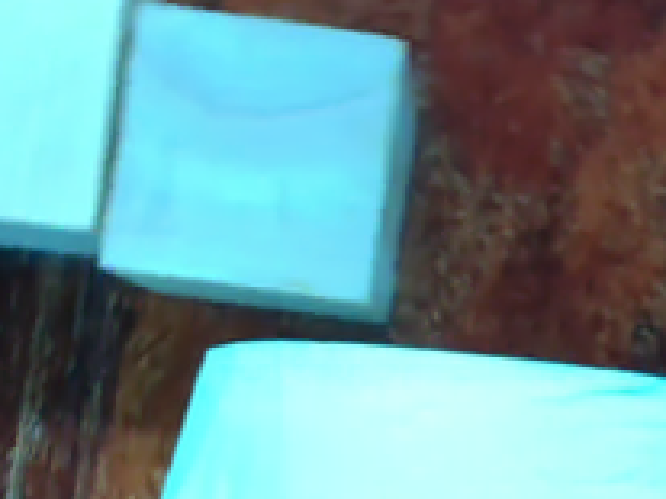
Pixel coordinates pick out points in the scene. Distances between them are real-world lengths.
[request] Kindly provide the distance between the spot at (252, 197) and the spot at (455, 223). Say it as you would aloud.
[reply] seventy-five millimetres
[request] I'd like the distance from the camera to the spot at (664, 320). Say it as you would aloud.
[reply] three hundred sixty-six millimetres
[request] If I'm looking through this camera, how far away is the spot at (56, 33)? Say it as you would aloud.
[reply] three hundred thirty-one millimetres
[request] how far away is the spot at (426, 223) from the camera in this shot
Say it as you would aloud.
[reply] three hundred seventy-seven millimetres
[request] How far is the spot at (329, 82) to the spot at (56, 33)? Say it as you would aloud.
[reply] sixty-one millimetres
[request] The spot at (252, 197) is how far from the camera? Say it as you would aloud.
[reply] three hundred nineteen millimetres
